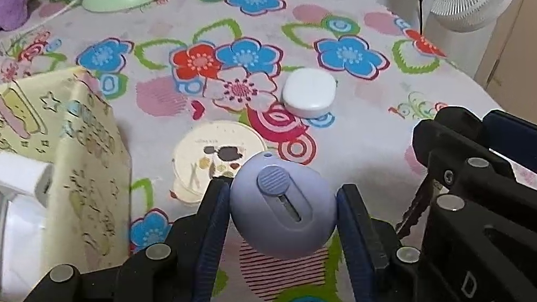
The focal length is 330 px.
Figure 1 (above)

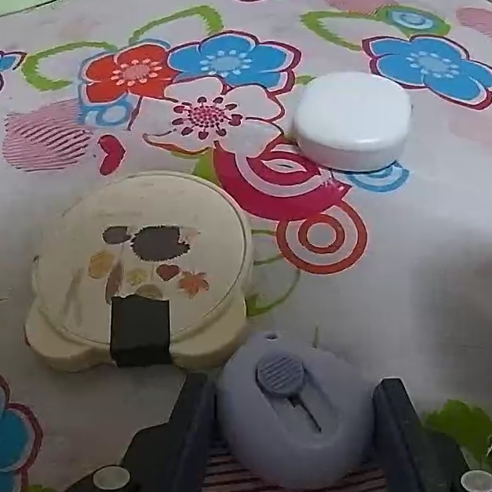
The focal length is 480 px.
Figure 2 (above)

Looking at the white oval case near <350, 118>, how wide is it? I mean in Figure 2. It measures about 1.8 in.
